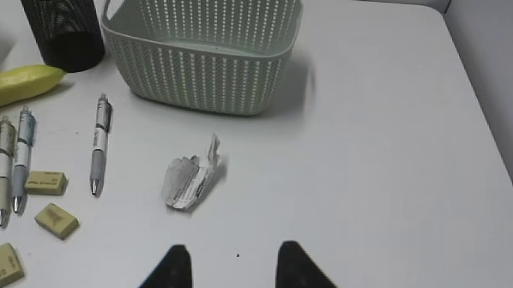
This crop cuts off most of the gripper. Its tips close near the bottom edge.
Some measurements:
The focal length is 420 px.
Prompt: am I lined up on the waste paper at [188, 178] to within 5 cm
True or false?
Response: false

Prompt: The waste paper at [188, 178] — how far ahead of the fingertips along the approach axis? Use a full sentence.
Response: Looking down the gripper's axis, the fingertips are behind the waste paper at [188, 178] by 27.4 cm.

